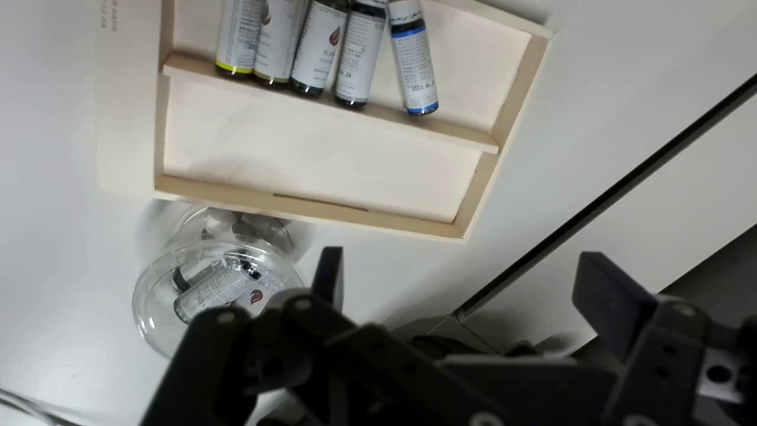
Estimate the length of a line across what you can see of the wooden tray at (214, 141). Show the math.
Physical span ≈ 28.5 cm
Opposite edges: (98, 71), (515, 127)
Apparent span = √((515 - 98)² + (127 - 71)²) = 421 px
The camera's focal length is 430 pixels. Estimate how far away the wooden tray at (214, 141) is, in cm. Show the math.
Depth = focal length · physical span / apparent span = 430 · 28.5 / 421 = 29.1 cm
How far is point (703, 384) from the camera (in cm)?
11.4
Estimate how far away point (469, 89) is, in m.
0.33
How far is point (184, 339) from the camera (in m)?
0.10
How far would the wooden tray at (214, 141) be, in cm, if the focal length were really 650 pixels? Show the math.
Depth = focal length · physical span / apparent span = 650 · 28.5 / 421 = 44.0 cm
